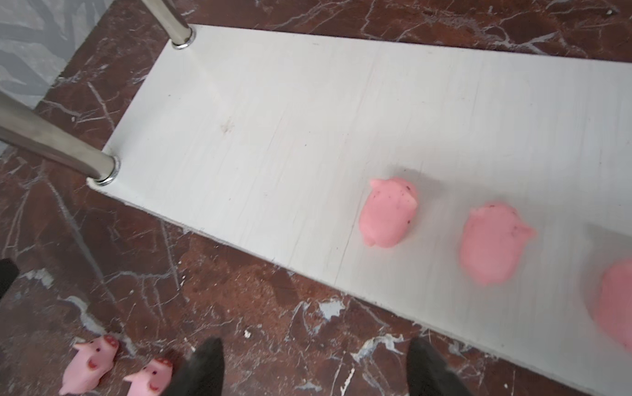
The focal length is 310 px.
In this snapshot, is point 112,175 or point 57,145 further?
point 112,175

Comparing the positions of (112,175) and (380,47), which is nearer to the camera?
(380,47)

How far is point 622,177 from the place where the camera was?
19.1 cm

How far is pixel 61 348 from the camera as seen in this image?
12.86 inches

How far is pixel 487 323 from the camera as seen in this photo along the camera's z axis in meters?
0.185

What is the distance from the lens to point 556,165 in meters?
0.202

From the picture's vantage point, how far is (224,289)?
303 millimetres

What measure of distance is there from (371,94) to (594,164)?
15.3cm

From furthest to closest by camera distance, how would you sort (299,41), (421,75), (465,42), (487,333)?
(465,42), (299,41), (421,75), (487,333)

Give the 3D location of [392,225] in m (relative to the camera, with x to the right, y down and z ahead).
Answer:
(0.047, 0.015, 0.193)

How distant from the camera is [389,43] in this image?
26.5cm

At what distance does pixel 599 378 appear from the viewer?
16.7cm

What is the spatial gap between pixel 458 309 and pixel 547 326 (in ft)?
0.147

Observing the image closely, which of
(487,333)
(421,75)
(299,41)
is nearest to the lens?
(487,333)

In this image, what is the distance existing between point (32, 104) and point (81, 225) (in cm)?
34.1

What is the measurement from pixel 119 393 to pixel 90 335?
0.067 metres

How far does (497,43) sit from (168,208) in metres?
0.354

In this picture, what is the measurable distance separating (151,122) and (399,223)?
260 mm

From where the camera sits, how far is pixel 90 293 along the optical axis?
339mm

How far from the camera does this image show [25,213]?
405mm

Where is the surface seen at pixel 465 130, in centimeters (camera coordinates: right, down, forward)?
(10.8, -4.6, 22.4)

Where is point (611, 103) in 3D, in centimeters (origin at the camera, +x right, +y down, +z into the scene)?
(19.5, -5.9, 20.6)

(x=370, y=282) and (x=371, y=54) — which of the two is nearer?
(x=370, y=282)
